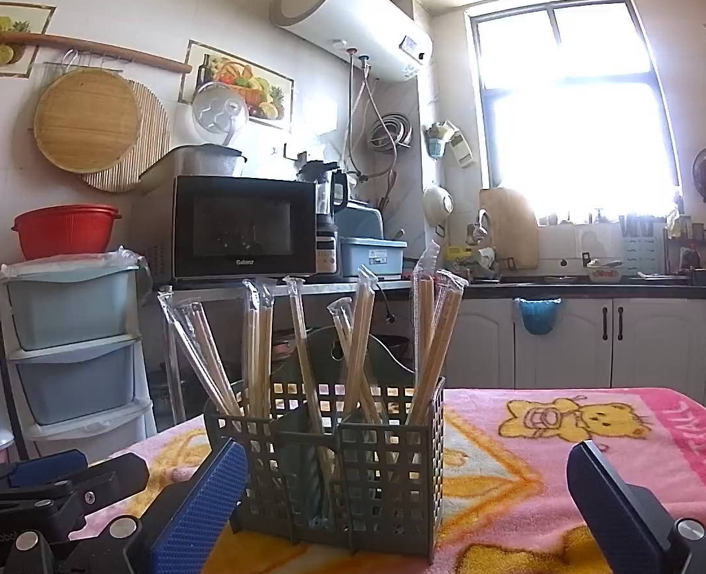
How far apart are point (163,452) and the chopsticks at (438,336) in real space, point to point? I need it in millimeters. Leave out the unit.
416
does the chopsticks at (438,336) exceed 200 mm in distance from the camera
Yes
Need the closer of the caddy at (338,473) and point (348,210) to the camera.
caddy at (338,473)
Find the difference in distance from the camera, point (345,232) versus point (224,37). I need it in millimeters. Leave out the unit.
445
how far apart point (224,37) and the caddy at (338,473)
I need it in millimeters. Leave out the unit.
1728
